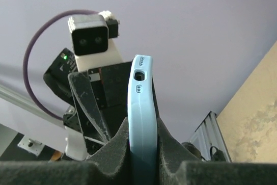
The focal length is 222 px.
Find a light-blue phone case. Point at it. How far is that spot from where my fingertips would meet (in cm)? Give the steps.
Where the fingertips would meet: pixel (144, 121), depth ≈ 15.0 cm
Light-blue phone case: pixel (143, 126), depth ≈ 9.3 cm
Ahead = object depth − fingertip depth = 9.3 − 15.0 = -5.7 cm
Right of the fingertips ≈ 0.0 cm
Down from the fingertips ≈ -0.4 cm
Straight-line distance = √(ahead² + right² + down²) = √((-5.7)² + 0.0² + (-0.4)²) = 5.7 cm
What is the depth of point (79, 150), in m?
0.515
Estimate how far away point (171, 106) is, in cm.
75.8
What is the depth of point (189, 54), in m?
0.667
